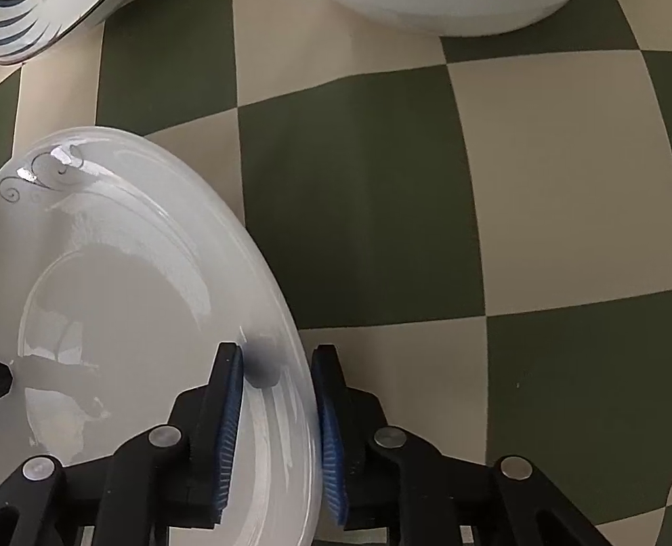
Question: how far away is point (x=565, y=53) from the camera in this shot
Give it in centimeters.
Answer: Approximately 11.1 centimeters.

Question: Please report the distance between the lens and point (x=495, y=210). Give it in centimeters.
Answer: Approximately 11.9 centimeters.

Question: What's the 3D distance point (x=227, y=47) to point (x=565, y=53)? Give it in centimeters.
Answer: Approximately 12.4 centimeters.

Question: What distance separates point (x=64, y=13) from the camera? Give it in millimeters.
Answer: Approximately 163 millimeters.

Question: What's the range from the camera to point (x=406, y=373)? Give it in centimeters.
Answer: Approximately 12.6 centimeters.

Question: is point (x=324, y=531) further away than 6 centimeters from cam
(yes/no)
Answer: Yes.

